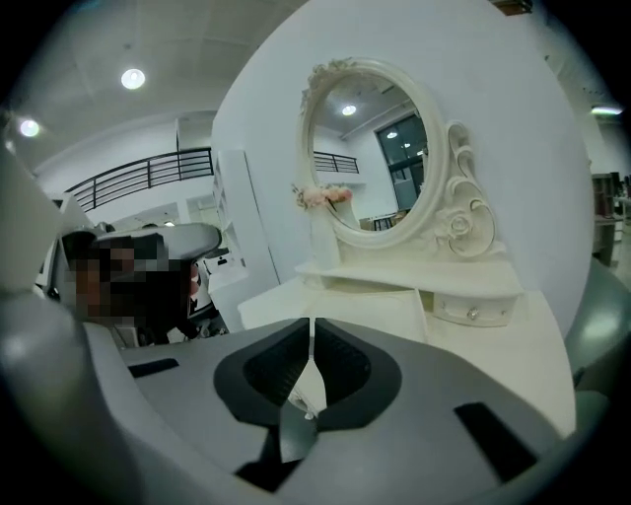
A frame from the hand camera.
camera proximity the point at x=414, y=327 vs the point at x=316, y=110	the point at x=414, y=327
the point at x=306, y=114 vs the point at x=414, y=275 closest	the point at x=414, y=275
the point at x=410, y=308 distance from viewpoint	23.7cm
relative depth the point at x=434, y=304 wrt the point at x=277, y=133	-42.5cm
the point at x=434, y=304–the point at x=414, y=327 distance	12.3cm
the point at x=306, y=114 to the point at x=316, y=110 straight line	4.5cm
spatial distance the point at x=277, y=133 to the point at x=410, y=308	94.6cm
